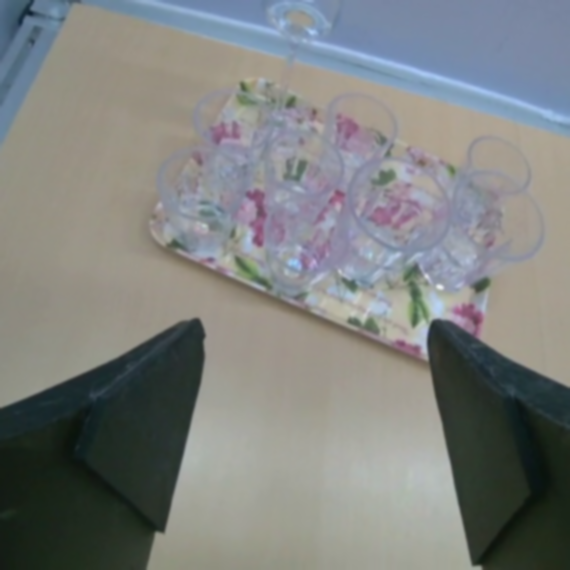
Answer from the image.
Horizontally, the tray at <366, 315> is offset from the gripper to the right.
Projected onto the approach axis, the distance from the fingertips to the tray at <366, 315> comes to 158mm.
